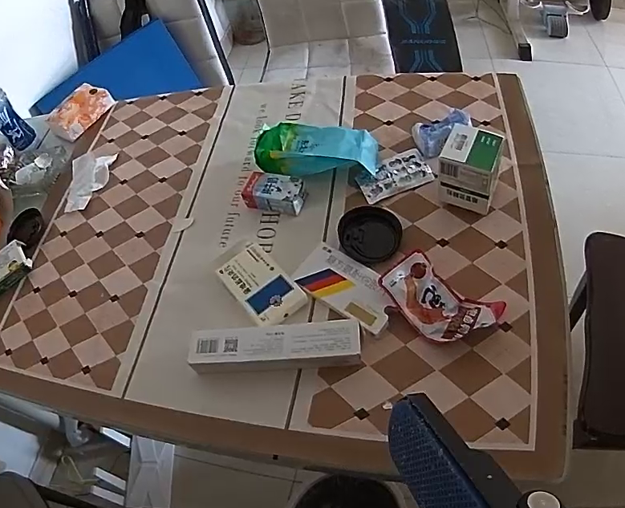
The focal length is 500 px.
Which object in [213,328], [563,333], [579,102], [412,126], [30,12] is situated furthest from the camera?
[579,102]

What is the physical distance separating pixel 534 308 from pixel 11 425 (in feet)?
3.915

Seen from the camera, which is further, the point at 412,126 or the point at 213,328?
the point at 412,126

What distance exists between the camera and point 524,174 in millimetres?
644

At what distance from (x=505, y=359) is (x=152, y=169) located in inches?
24.09

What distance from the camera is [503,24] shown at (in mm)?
2144

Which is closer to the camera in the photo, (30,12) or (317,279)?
(317,279)

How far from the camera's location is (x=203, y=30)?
1.225 meters

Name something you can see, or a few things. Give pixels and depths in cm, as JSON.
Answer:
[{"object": "long white box", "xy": [276, 345], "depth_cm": 53.2}, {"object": "checkered table", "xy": [66, 321], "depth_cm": 63.3}, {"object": "green bag", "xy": [314, 148], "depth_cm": 68.5}, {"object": "black lid", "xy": [371, 233], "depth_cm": 62.7}, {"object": "red snack wrapper", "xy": [440, 309], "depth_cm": 54.4}]

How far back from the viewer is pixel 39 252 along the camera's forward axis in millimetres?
723

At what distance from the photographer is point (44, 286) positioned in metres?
0.680

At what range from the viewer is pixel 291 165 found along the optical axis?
2.279 ft

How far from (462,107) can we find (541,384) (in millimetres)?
444

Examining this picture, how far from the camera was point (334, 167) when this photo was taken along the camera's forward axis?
679mm

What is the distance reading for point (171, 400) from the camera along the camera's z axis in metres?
0.542

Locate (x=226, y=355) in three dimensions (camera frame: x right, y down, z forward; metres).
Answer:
(-0.093, 0.112, 0.535)

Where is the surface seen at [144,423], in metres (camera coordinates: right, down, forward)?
(-0.189, 0.200, 0.528)

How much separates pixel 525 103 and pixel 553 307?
363 millimetres
